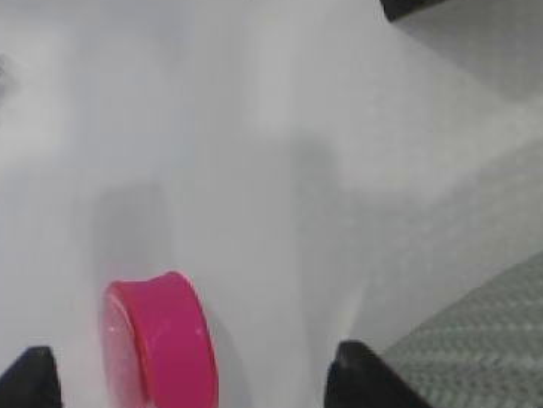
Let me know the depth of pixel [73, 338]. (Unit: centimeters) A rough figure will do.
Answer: approx. 19 centimeters
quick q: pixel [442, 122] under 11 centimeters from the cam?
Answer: no
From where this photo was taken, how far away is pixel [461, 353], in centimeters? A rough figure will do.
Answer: approx. 18 centimeters
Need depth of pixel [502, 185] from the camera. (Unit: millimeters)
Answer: approx. 256 millimeters
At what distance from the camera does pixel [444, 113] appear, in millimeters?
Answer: approx. 249 millimeters
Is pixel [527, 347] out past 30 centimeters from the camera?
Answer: no
